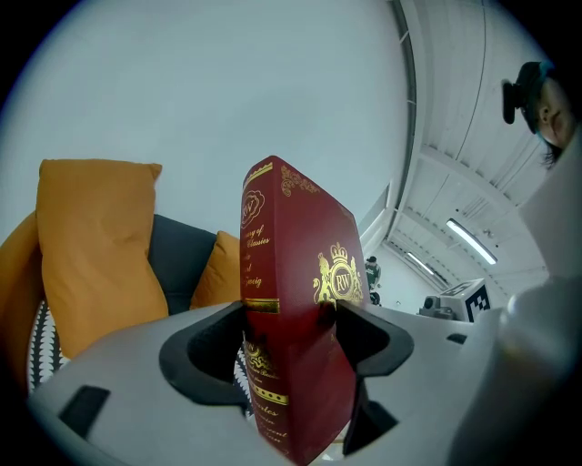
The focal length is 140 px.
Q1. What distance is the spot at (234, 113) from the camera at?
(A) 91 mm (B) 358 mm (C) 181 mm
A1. (B) 358 mm

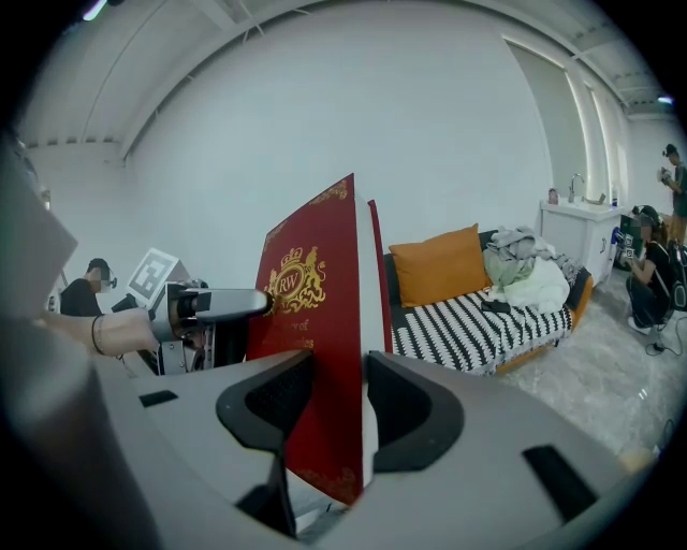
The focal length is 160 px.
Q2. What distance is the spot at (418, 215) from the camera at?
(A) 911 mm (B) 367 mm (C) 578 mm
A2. (A) 911 mm

